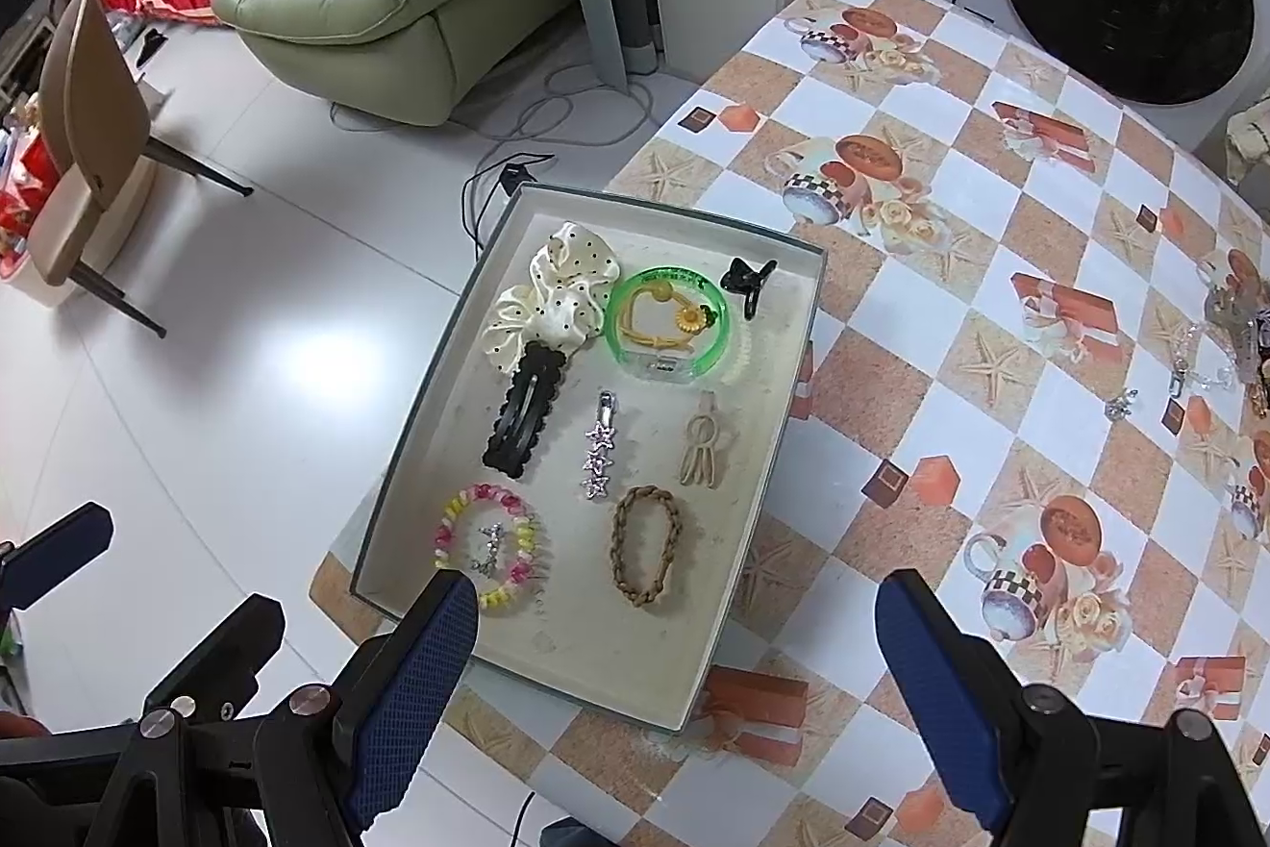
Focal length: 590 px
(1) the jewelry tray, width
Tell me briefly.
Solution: Best guess: 21.7 cm.
